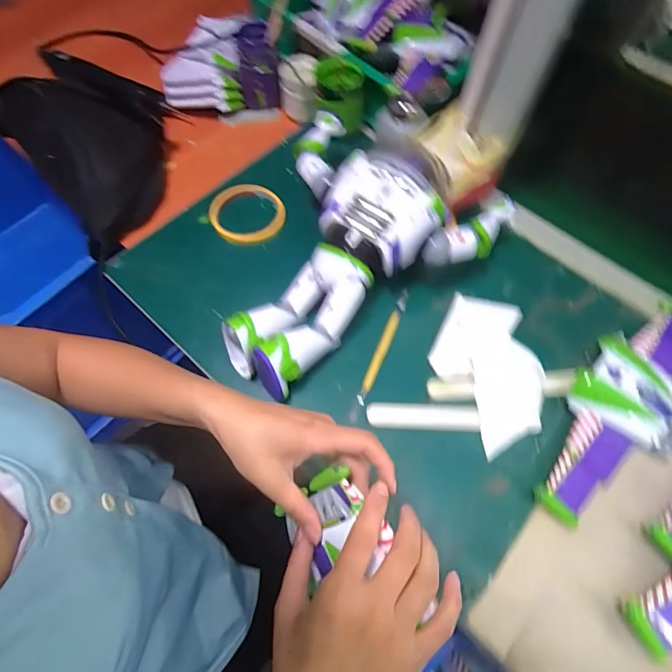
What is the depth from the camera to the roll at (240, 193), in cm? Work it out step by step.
Opposite edges: (207, 214), (286, 214)
Real size across the view ≈ 10.0 cm
Apparent size = 286 − 207 = 79 px
Focal length ≈ 410 px
Depth = focal length × real size / apparent size = 410 × 10.0 / 79 = 51.9 cm
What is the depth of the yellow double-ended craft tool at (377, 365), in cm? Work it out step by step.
Opposite edges: (406, 291), (350, 423)
Real size across the view ≈ 15.6 cm
Apparent size = √((406 − 350)² + (423 − 291)²) = 143 px
Depth = focal length × real size / apparent size = 410 × 15.6 / 143 = 44.7 cm
